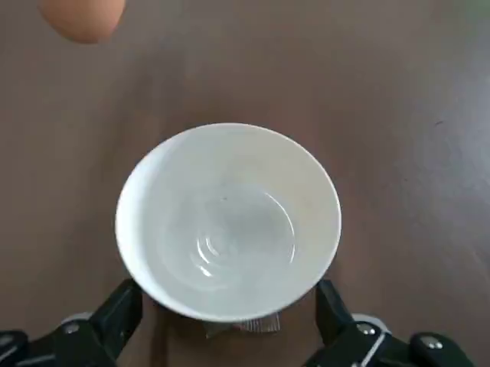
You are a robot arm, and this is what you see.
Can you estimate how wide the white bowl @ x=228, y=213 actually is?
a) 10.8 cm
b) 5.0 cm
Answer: a) 10.8 cm
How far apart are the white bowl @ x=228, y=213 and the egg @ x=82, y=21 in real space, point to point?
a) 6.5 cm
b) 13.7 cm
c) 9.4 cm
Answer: b) 13.7 cm
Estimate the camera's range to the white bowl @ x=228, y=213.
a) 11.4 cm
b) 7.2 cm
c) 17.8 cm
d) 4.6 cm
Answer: c) 17.8 cm
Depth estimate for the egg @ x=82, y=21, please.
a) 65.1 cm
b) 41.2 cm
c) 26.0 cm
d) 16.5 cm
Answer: d) 16.5 cm
